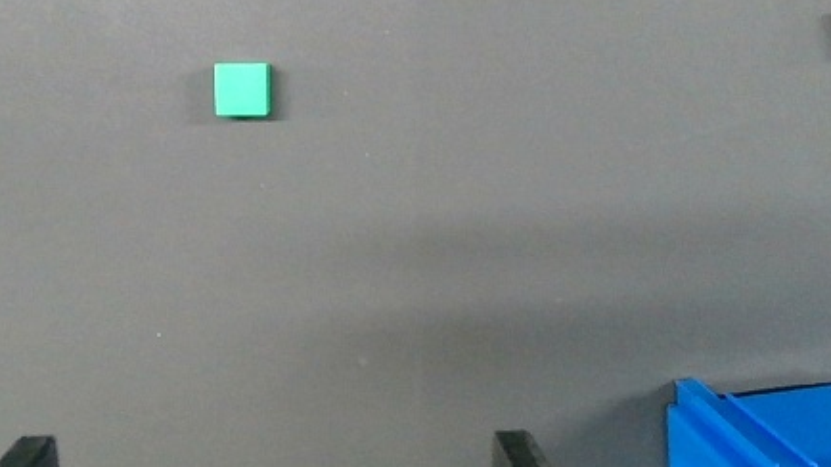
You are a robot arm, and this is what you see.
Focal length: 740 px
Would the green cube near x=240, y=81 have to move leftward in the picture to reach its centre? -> no
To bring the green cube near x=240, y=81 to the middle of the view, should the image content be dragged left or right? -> right
